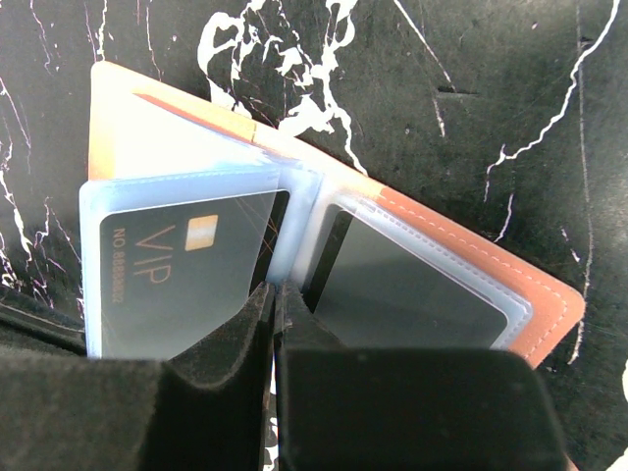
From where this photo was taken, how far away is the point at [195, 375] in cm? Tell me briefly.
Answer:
Roughly 6.9cm from the viewpoint.
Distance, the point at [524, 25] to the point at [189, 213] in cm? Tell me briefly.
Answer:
Approximately 8.7cm.
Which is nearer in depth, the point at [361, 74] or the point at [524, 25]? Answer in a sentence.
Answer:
The closer one is the point at [524, 25].
